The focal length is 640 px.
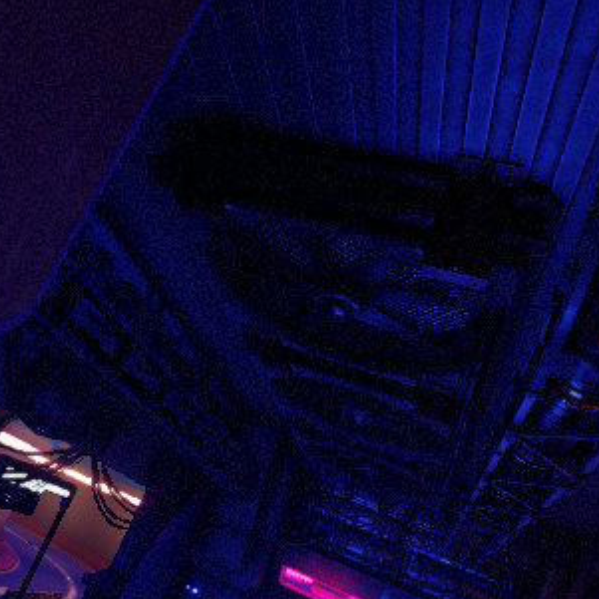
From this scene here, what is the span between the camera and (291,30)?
7.27 meters

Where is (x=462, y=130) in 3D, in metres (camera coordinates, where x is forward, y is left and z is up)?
(7.71, -1.80, 1.89)

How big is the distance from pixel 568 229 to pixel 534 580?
2092 centimetres

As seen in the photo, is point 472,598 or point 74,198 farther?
point 472,598

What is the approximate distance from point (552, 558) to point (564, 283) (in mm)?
19735

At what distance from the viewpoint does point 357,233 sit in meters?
8.11

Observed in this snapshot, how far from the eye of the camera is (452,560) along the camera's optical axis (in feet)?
84.7

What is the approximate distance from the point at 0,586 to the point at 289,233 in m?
37.4

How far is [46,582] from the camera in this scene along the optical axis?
44788mm

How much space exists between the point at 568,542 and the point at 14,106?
24.5 metres

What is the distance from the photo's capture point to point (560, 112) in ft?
23.1

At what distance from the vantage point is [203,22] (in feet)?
25.0

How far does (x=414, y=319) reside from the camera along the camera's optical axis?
1098 cm

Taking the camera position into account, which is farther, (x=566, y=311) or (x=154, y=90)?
(x=566, y=311)

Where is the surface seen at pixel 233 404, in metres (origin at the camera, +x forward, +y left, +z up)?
(24.64, 2.68, -4.21)

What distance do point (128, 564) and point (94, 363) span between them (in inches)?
782

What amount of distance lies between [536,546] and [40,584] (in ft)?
115

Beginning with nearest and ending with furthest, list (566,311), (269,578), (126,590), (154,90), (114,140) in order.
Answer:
(114,140)
(154,90)
(566,311)
(126,590)
(269,578)

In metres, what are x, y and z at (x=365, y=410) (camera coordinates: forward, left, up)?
(15.44, -1.49, -2.73)

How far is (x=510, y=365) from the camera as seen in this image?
12730 mm

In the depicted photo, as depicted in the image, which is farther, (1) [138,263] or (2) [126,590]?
(2) [126,590]

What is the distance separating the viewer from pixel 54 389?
15.9 metres

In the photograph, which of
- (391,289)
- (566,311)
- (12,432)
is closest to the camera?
(566,311)
